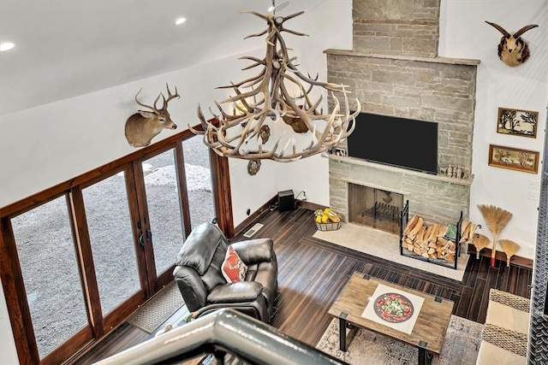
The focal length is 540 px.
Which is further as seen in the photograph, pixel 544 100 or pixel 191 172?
pixel 191 172

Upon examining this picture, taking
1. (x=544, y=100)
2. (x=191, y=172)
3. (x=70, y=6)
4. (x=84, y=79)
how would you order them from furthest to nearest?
1. (x=191, y=172)
2. (x=544, y=100)
3. (x=84, y=79)
4. (x=70, y=6)

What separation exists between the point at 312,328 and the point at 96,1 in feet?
15.1

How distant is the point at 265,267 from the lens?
689 centimetres

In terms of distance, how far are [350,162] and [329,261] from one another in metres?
1.61

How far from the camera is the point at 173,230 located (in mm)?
7672

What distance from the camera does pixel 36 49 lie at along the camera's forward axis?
4016mm

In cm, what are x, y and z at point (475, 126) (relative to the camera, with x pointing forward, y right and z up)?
(736, 273, 75)

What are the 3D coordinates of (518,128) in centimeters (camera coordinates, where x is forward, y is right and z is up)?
(703, 316, 70)

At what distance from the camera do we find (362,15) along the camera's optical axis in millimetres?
7609

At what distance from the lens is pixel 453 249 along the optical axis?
7762 mm

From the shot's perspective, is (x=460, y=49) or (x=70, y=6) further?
(x=460, y=49)

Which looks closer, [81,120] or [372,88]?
[81,120]

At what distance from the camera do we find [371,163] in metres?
8.37

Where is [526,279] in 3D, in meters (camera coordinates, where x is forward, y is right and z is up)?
(7.41, 3.44, -1.32)

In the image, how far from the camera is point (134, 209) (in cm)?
679

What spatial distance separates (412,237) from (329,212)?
1.47 m

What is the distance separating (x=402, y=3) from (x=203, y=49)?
2742mm

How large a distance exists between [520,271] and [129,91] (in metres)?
5.74

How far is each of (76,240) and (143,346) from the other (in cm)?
575

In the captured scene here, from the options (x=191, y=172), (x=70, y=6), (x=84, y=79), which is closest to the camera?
(x=70, y=6)

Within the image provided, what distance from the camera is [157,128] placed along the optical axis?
646 centimetres

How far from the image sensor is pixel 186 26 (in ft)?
17.4
